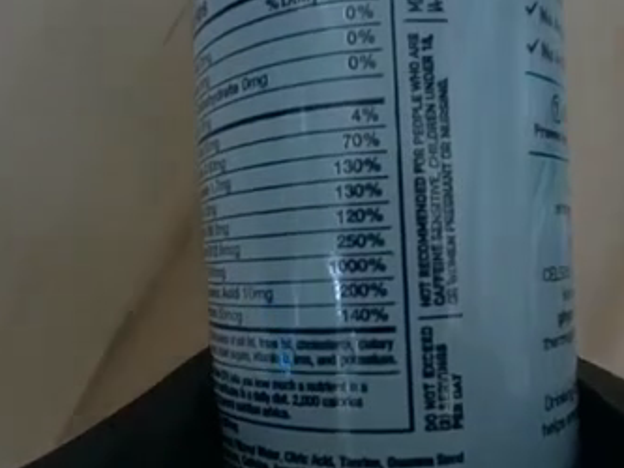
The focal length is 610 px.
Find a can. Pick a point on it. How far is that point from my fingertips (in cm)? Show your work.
Where the fingertips would meet: pixel (403, 385), depth ≈ 11.0 cm
Can: pixel (383, 131), depth ≈ 7.1 cm
Forward = object depth - fingertip depth = 7.1 - 11.0 = -3.9 cm
Right of the fingertips ≈ -0.6 cm
Down from the fingertips ≈ -3.6 cm
Total distance = √(forward² + right² + down²) = √((-3.9)² + (-0.6)² + (-3.6)²) = 5.3 cm
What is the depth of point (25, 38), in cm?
12.6
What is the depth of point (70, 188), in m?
0.130
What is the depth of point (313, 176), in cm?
7.2
